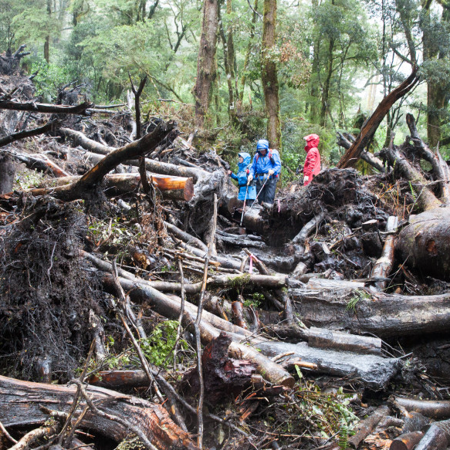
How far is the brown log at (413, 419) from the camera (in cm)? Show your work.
Opposite edges: (403, 420), (432, 420)
True size ≈ 23.4 cm
Apparent size = 432 - 403 = 29 px
Focal length ≈ 440 px
Distance = focal length * true size / apparent size = 440 * 23.4 / 29 = 355.0 cm
